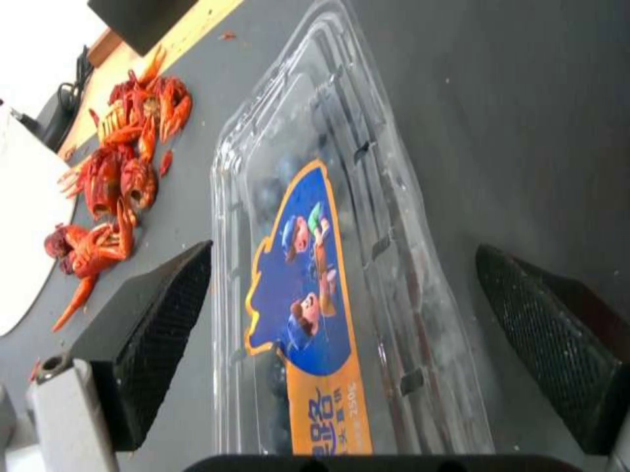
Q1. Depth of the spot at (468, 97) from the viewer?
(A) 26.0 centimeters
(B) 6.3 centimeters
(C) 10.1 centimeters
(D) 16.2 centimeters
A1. D

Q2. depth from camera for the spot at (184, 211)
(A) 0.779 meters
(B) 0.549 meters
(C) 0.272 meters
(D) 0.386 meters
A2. C

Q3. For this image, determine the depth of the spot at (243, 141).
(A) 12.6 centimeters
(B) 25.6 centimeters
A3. B

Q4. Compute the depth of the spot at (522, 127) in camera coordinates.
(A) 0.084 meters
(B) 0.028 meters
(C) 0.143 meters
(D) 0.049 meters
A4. C

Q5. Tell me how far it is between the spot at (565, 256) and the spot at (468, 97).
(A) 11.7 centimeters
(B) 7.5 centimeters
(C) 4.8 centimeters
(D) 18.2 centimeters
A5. B

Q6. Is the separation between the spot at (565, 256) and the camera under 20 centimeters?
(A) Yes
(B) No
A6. A

